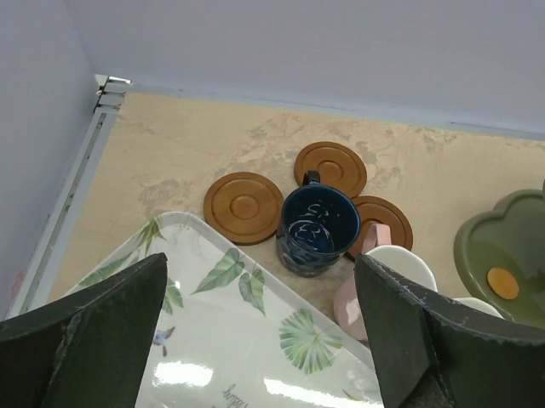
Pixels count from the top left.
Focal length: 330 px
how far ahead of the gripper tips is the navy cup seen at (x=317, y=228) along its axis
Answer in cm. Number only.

18.5

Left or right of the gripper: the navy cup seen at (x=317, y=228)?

right

